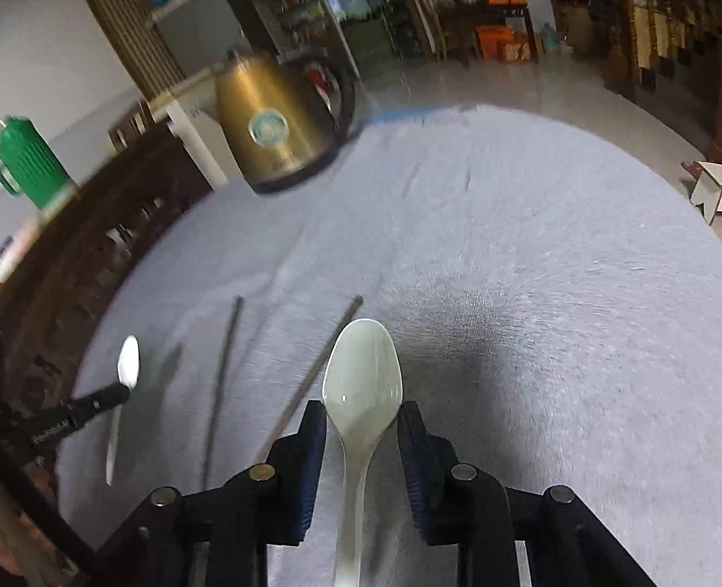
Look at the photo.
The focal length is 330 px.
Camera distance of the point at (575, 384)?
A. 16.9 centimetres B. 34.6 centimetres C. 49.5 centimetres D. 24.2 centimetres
A. 16.9 centimetres
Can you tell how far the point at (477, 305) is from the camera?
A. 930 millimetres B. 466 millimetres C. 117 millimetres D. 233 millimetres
D. 233 millimetres
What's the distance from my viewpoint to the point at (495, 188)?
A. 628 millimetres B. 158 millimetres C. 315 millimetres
C. 315 millimetres
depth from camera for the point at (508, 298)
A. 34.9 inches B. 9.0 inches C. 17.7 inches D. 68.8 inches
B. 9.0 inches
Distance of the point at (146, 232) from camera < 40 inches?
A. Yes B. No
A. Yes
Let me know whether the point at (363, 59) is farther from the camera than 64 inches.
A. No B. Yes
B. Yes
